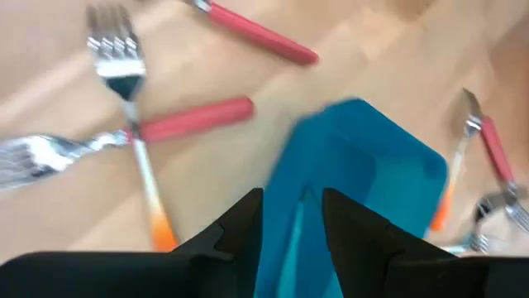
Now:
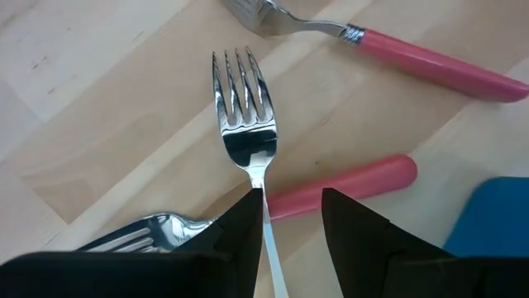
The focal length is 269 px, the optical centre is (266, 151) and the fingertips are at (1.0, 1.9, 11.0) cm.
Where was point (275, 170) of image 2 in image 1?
[147, 103]
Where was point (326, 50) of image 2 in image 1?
[186, 15]
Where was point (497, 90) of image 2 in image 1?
[303, 57]
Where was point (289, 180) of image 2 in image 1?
[159, 110]
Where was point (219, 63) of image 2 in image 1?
[93, 13]
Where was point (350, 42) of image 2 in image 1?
[202, 12]
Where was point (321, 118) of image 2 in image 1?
[183, 67]
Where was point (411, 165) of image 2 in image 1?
[251, 105]
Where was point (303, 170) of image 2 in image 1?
[170, 103]
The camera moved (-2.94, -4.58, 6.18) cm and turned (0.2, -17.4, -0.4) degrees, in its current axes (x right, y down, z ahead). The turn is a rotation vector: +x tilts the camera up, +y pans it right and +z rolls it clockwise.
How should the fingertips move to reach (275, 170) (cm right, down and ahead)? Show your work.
Match in image 1: (147, 103)
Lens distortion: small
Corrected for the turn = (147, 103) rotated by (-0.2, 17.4, 0.4) degrees = (236, 107)
Parallax in y = 107 - 170 = -63 px
Pixels from centre = 107 - 151 = -44 px
Depth = (focal length * move down - pixels from centre * move ahead) / parallax = (269 * (-4.58) - (-44) * 6.18) / (-63) = (-1232.02 - (-271.92)) / (-63) = -960.1 / (-63) = 15.2 cm
Right of the camera = (x - centre x) * depth / focal length = (275 - 266) * 15.2 / 269 = 0.5 cm
Down from the camera = (y - centre y) * depth / focal length = (170 - 151) * 15.2 / 269 = 1.1 cm
Offset = (right, down, depth) - fingertips = (0.5, 1.1, 15.2) - (1.0, 1.9, 11.0) = (-0.5, -0.8, 4.2) cm
Between the fingers? no
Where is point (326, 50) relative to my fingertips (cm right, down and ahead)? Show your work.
Match in image 1: (186, 15)
Lens distortion: small
Corrected for the turn = (186, 15) rotated by (-0.2, 17.4, 0.4) degrees = (271, 21)
Parallax in x = 271 - 326 = -55 px
Pixels from centre = 271 - 266 = 5 px
Depth = (focal length * move right - pixels from centre * move ahead) / parallax = (269 * (-2.94) - 5 * 6.18) / (-55) = (-790.86 - 30.9) / (-55) = -821.76 / (-55) = 14.9 cm
Right of the camera = (x - centre x) * depth / focal length = (326 - 266) * 14.9 / 269 = 3.3 cm
Down from the camera = (y - centre y) * depth / focal length = (50 - 151) * 14.9 / 269 = -5.6 cm
Offset = (right, down, depth) - fingertips = (3.3, -5.6, 14.9) - (1.0, 1.9, 11.0) = (2.3, -7.5, 3.9) cm
Between the fingers? no
